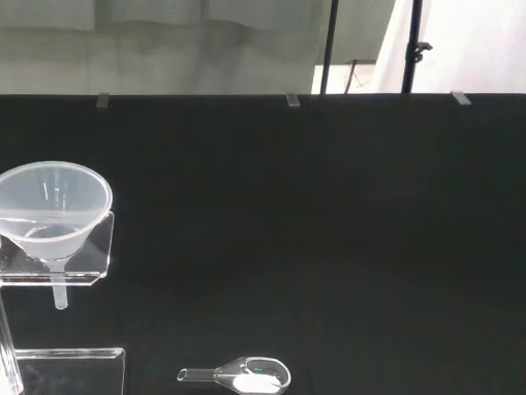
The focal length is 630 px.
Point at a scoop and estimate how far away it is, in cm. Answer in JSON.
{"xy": [243, 377], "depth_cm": 59.8}
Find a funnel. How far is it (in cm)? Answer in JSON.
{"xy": [48, 212], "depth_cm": 48.5}
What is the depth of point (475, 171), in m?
0.897
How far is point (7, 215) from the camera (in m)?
0.467
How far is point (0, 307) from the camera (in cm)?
51.2
